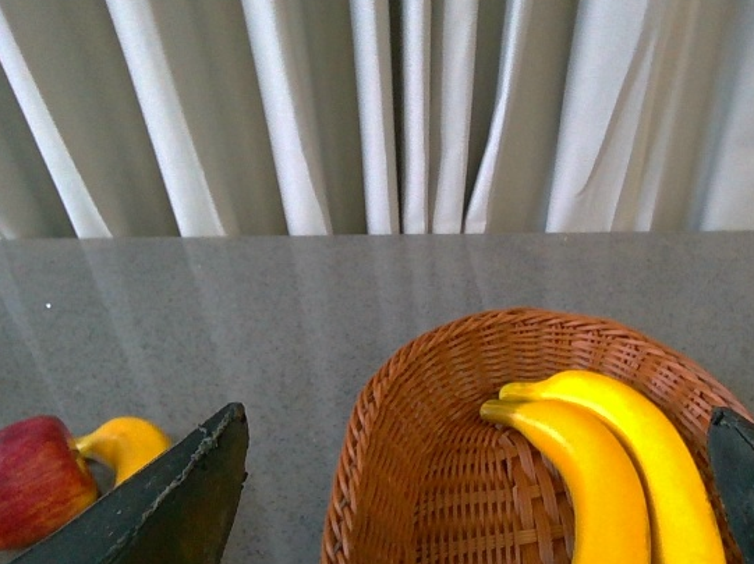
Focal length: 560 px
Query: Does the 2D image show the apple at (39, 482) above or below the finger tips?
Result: below
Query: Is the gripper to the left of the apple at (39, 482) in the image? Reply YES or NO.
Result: NO
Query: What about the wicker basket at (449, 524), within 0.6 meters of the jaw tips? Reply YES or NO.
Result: YES
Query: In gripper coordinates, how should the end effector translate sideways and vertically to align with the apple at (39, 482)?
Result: 0.230 meters to the left / 0.176 meters down
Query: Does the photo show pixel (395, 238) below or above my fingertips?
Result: above
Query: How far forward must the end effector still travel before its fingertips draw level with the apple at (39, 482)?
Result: 0.140 meters
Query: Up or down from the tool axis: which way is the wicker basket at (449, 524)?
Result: down
